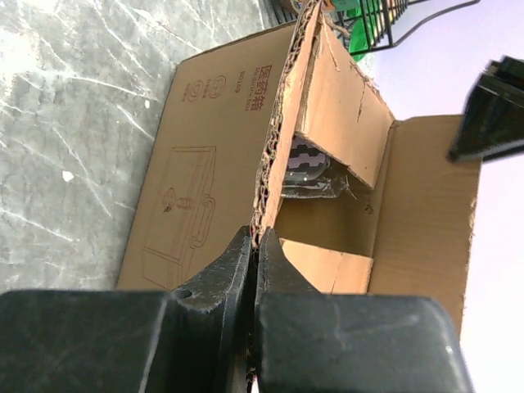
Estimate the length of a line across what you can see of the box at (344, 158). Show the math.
Physical size ≈ 30.5 cm
Edge pixels: (156, 137), (478, 174)
Apparent size = √((478 - 156)² + (174 - 137)²) = 324 px
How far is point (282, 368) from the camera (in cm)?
3.0
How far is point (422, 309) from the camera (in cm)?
3.3
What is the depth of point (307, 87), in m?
0.230
